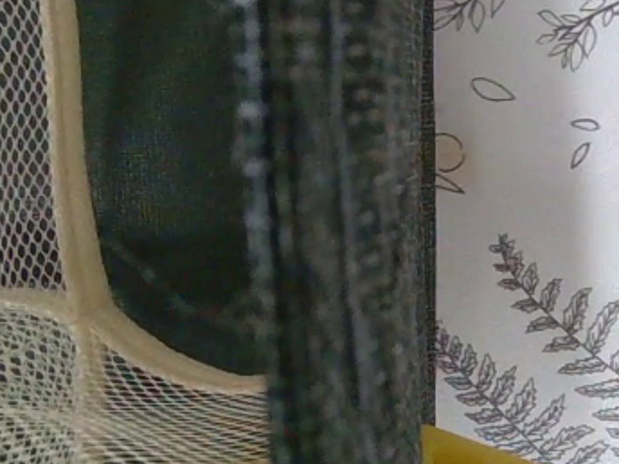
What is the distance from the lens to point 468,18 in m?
0.123

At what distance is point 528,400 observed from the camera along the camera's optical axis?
0.435ft

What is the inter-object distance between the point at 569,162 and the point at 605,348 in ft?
0.116

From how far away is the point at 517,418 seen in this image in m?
0.134

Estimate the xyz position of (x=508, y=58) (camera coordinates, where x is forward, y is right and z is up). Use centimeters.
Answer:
(12.3, 3.6, 3.1)

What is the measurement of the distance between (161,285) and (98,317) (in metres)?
0.013

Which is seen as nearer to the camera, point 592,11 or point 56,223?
point 592,11

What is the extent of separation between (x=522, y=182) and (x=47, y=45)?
93 mm

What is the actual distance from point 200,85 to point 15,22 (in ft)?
0.125

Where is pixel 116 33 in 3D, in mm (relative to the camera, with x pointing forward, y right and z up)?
(135, -36, 38)

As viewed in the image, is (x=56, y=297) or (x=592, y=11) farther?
(x=56, y=297)

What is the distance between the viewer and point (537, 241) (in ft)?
0.418

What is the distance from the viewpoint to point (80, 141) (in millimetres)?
139

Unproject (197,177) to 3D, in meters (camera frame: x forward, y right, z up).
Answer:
(0.134, -0.021, 0.010)

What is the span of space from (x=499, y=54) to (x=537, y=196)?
0.027 meters

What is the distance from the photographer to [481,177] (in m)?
0.128

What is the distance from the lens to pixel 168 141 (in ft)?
0.445

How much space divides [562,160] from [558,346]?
35 mm

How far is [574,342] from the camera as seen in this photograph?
129mm

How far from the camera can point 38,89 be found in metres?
0.138
